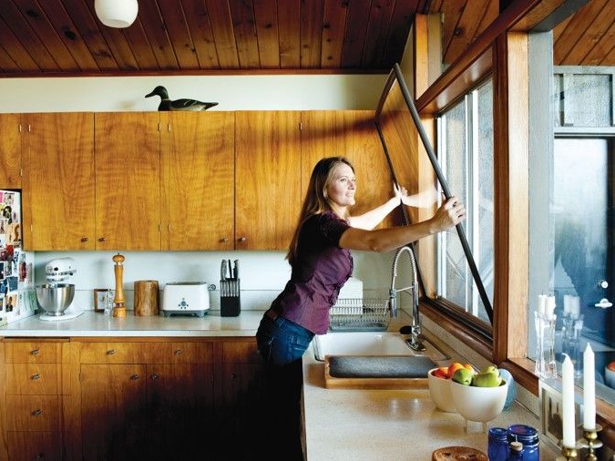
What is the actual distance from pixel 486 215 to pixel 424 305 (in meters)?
0.71

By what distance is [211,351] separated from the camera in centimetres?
299

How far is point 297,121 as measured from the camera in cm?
326

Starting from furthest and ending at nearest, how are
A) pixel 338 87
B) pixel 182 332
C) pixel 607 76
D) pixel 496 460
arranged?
1. pixel 338 87
2. pixel 182 332
3. pixel 607 76
4. pixel 496 460

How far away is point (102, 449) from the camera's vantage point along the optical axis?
9.89ft

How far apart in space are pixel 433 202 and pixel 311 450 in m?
1.43

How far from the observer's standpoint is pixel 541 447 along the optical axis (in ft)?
4.40

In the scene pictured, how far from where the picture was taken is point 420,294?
10.2 feet

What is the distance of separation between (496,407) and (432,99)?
5.55 ft

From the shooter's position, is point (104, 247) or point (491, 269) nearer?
point (491, 269)

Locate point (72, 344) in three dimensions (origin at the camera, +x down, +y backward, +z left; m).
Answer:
(0.64, -3.00, 1.31)

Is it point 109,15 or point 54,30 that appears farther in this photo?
point 54,30

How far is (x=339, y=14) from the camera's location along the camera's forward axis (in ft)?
10.2

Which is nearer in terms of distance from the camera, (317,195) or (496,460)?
(496,460)

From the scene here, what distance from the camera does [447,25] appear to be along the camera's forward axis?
118 inches

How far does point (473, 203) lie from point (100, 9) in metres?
1.82

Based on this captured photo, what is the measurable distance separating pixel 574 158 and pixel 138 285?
2.58 m

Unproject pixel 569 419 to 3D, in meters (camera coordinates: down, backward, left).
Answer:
(0.36, -1.03, -0.50)

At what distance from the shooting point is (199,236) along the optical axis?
326cm

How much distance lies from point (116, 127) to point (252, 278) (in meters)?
1.29

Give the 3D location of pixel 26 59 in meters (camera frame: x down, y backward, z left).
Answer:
(-1.11, -3.50, 1.83)

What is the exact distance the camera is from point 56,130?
3278 millimetres

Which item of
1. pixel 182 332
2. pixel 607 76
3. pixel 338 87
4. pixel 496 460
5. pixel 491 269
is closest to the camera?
pixel 496 460
